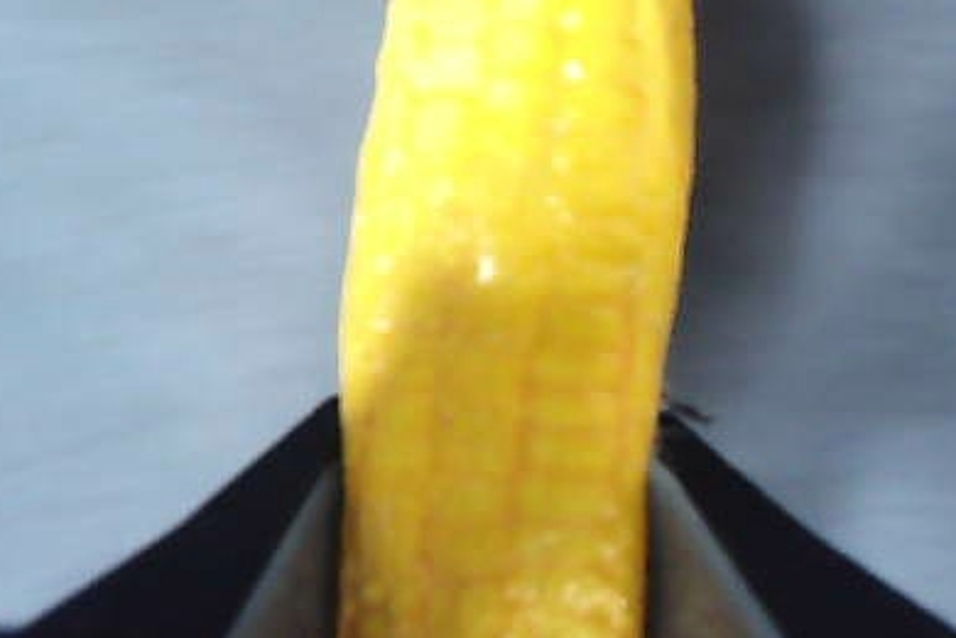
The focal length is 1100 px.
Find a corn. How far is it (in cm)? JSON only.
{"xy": [525, 160], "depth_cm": 10.1}
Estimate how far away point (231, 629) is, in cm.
8.3
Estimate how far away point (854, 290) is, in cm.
14.1
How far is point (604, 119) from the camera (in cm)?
10.1
